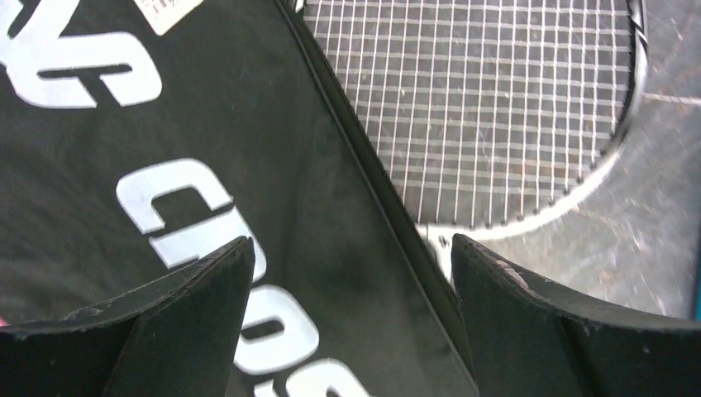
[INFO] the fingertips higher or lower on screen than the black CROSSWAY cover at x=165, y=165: lower
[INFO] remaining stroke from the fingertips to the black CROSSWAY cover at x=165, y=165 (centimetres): 5.8
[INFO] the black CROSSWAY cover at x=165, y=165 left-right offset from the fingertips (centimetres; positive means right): -10.1
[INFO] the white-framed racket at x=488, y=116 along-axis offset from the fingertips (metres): 0.094
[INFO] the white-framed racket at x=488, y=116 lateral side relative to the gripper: right
